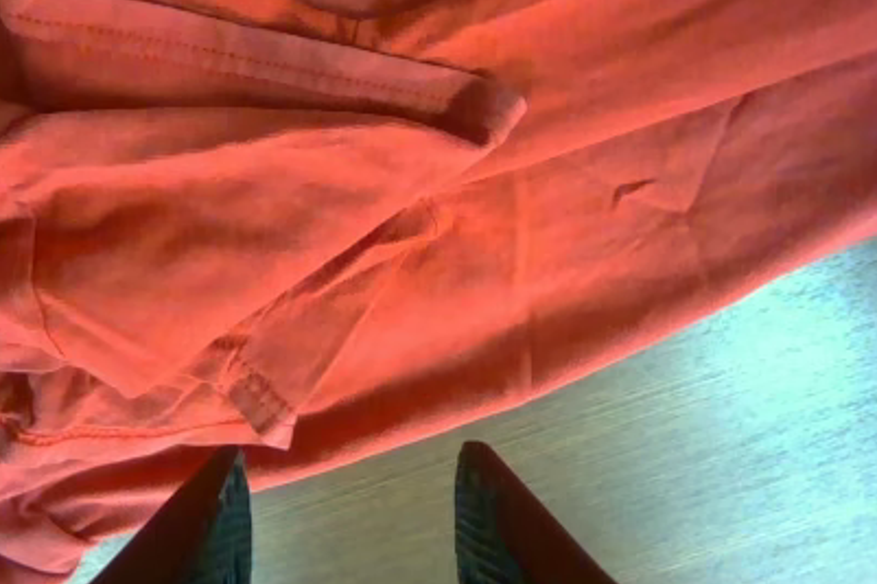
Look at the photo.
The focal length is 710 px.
Operator: Lateral shift needed to align the end effector with the sleeve at (250, 77)?
A: 0.030 meters right
B: 0.030 meters left
Robot: B
Operator: What's the approach distance from the fingertips to the sleeve at (250, 77)?
A: 0.131 meters
B: 0.214 meters
C: 0.350 meters
Robot: A
